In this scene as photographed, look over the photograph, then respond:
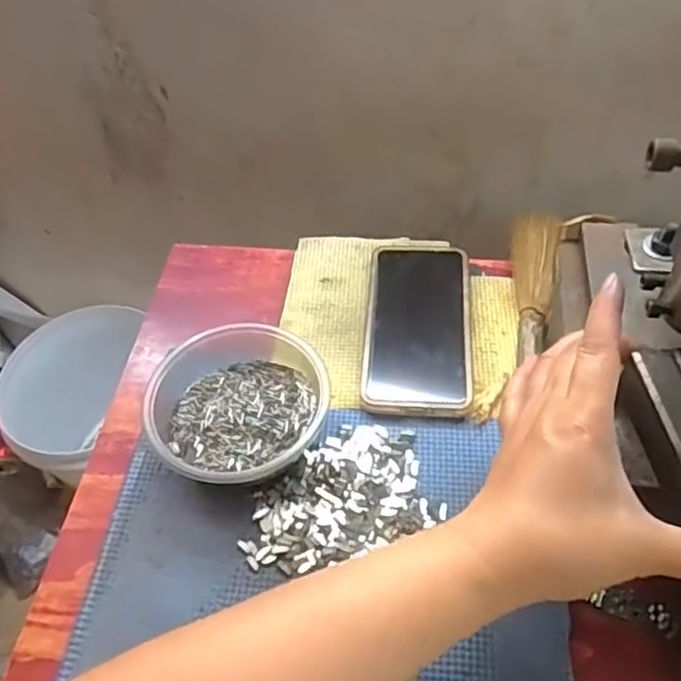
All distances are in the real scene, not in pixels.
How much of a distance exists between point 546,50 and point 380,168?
0.205 metres

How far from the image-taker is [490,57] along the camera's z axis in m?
0.580

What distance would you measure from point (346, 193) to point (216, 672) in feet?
1.881

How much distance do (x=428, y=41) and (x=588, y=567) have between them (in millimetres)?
477

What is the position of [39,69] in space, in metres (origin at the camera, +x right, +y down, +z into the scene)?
(-0.330, -0.297, 0.714)

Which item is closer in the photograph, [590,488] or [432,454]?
[590,488]

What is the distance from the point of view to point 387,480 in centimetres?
41.0

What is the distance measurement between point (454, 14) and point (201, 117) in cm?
30.0

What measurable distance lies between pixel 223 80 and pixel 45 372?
587 millimetres

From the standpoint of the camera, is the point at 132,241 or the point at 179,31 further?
the point at 132,241

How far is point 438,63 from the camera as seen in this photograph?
0.596 m

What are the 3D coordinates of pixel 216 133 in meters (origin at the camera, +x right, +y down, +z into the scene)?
(-0.138, -0.231, 0.729)

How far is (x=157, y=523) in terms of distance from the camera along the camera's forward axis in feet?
1.343

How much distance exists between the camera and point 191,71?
67.4 cm

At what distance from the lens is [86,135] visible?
2.547 ft

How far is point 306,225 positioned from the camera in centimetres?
78.8

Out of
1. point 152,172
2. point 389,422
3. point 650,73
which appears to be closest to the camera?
point 389,422

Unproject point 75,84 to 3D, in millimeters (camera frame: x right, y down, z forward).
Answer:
(-293, -282, 719)

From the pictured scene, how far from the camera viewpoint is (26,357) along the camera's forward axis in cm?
101.2

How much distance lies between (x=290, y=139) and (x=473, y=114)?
0.200 metres

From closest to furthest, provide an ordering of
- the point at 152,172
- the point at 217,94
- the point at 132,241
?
the point at 217,94 < the point at 152,172 < the point at 132,241

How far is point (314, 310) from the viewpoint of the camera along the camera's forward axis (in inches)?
20.28
